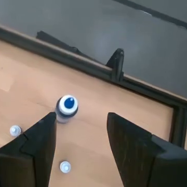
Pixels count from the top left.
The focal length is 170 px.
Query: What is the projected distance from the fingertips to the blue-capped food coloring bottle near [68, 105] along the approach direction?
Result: 12.6 cm
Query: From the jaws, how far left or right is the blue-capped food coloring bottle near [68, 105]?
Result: 1.2 cm to the left
